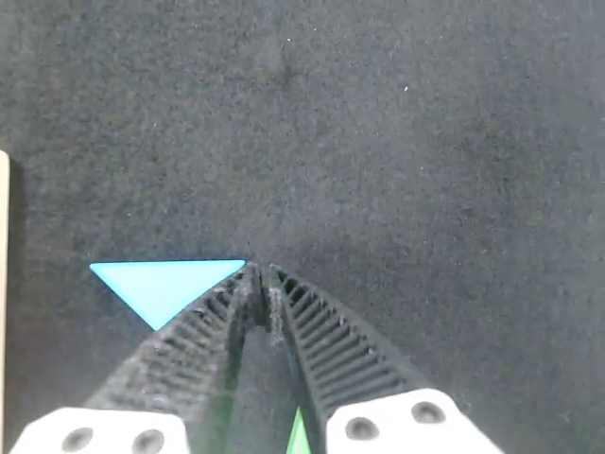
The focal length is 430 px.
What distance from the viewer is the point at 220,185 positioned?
5.99 inches

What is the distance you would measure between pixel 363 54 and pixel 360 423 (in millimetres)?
135

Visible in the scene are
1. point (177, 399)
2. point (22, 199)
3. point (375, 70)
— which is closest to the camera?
point (177, 399)

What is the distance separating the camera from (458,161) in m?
0.165

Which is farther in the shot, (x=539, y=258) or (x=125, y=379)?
(x=539, y=258)

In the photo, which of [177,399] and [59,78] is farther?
[59,78]

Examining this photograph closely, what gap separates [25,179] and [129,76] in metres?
0.049

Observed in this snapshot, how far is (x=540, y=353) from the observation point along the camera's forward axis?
0.529 ft

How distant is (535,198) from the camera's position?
168mm

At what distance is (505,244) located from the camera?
164mm

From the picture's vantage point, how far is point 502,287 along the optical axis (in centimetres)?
16.2

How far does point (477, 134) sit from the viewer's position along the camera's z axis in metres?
0.168

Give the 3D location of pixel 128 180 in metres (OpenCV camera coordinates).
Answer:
(-0.058, -0.014, 0.148)

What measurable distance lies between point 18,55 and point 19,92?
0.044ft

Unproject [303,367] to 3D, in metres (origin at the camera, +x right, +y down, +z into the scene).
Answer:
(0.001, 0.030, 0.089)

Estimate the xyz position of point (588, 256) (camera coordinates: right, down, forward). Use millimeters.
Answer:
(114, 14, 168)

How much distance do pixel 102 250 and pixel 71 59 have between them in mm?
68

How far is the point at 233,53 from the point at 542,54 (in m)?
0.125

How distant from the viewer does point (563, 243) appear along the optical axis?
16.7 cm

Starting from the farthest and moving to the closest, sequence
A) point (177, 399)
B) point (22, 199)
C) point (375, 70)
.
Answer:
point (375, 70) > point (22, 199) > point (177, 399)

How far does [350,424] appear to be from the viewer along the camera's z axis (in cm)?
7.4

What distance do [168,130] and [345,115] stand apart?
65 millimetres

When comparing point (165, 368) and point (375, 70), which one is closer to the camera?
point (165, 368)
